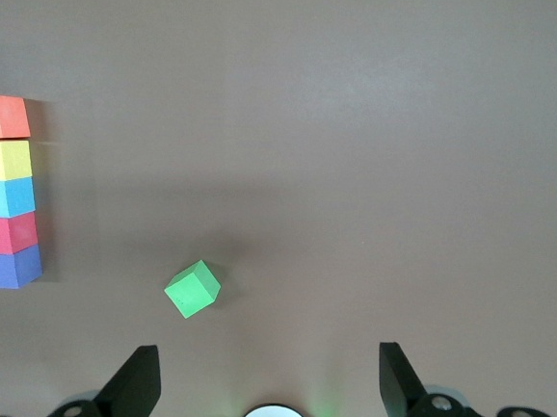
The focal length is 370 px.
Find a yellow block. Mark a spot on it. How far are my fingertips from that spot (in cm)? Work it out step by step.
Where the fingertips would meet: pixel (269, 350), depth ≈ 16.4 cm
Yellow block: pixel (6, 157), depth ≈ 57.2 cm
Ahead = object depth - fingertip depth = 57.2 - 16.4 = 40.8 cm
Right of the fingertips ≈ -43.5 cm
Down from the fingertips ≈ -14.8 cm
Distance = √(ahead² + right² + down²) = √(40.8² + (-43.5)² + (-14.8)²) = 61.4 cm
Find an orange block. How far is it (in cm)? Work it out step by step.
Position in the image: (6, 121)
Edge pixels: (6, 96), (6, 138)
Size in pixels = 138 - 96 = 42 px
Real size ≈ 6.2 cm
Distance = focal length · real size / size in pixels = 370 · 6.2 / 42 = 54.6 cm
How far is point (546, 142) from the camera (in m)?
0.608
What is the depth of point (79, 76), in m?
0.589
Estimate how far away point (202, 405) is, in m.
0.730
